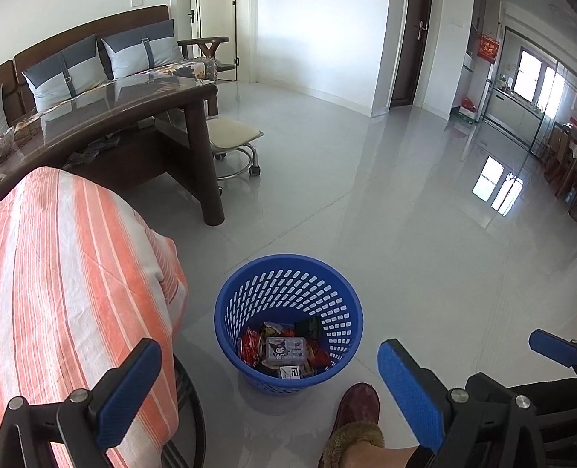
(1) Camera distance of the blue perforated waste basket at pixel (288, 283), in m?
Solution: Its depth is about 0.538 metres.
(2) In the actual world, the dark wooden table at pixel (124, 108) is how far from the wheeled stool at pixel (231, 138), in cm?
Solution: roughly 48.3 centimetres
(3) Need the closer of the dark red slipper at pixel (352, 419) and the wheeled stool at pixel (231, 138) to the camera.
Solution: The dark red slipper is the nearer one.
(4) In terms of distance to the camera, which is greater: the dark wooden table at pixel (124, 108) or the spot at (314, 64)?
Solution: I think the spot at (314, 64).
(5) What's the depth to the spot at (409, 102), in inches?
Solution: 102.5 inches, roughly.
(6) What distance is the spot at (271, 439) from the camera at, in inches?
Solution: Estimated at 17.4 inches.
